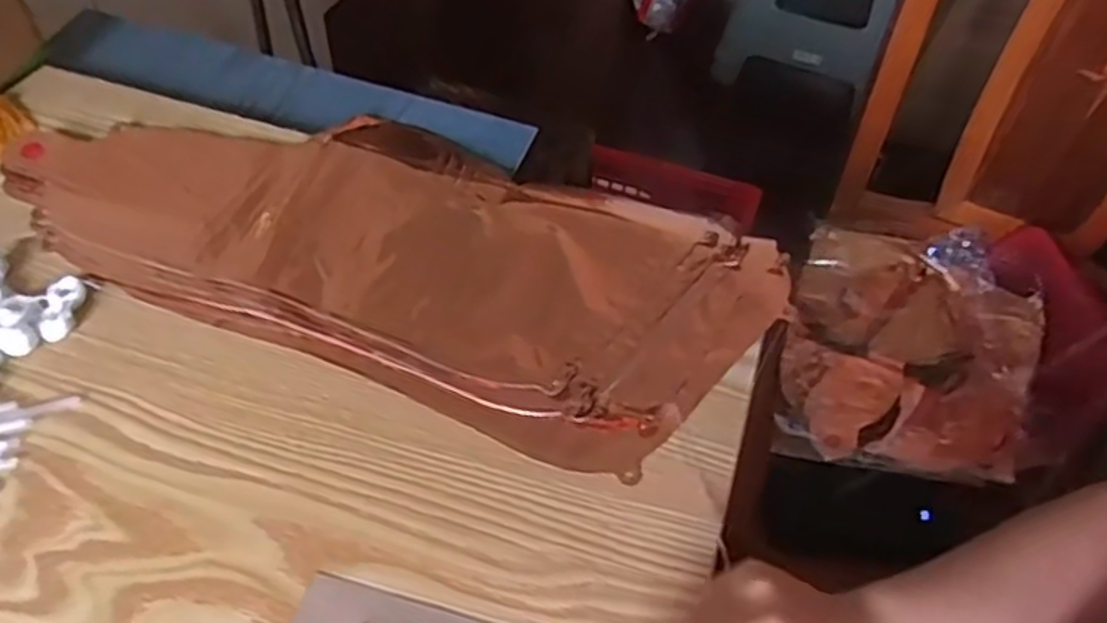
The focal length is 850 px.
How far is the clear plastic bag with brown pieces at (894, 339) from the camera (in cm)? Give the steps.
Endpoints: (788, 336), (1034, 373)
True span ≈ 26.1 cm
Span in the image = √((1034 - 788)² + (373 - 336)²) = 249 px
Distance from the camera = focal length × true span / span in the image = 850 × 26.1 / 249 = 89.1 cm
